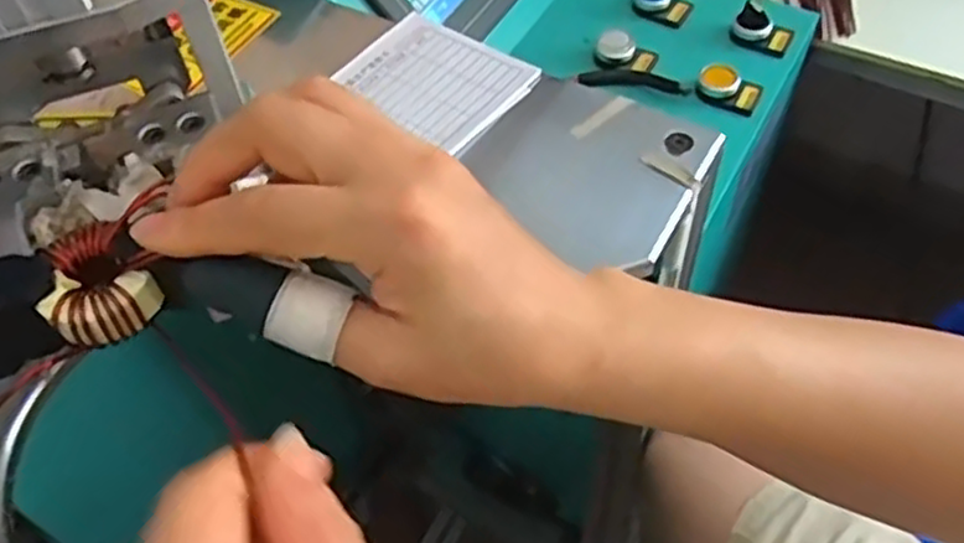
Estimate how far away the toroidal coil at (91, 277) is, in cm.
25.9
